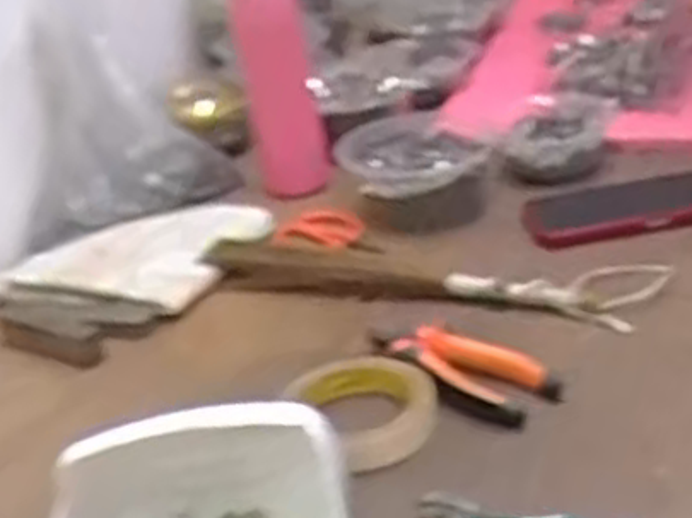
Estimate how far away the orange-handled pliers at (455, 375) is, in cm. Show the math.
Edge pixels: (369, 335), (564, 397)
Actual size parallel to the image plane ≈ 13.7 cm
Size in pixels = sqrt((564 - 369)^2 + (397 - 335)^2) = 205 px
Focal length ≈ 1110 px
Depth = focal length * actual size / size in pixels = 1110 * 13.7 / 205 = 74.2 cm
